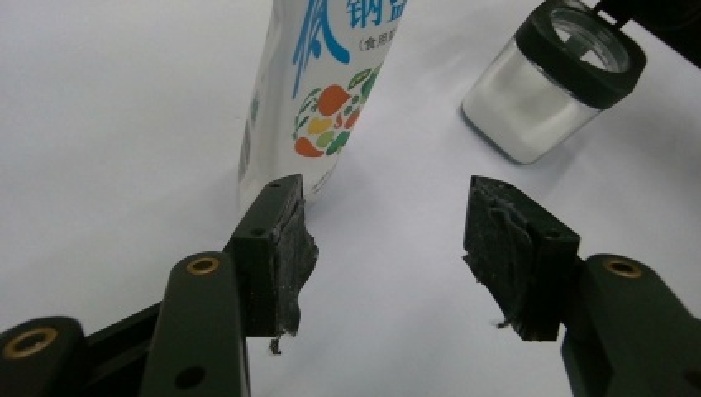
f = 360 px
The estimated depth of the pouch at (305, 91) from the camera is 13.2 centimeters.
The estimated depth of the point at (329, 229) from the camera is 19.7 centimeters.
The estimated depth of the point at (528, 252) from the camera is 7.5 centimeters.
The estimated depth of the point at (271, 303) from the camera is 7.7 centimeters.
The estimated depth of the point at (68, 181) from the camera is 17.0 centimeters.
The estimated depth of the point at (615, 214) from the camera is 27.1 centimeters.
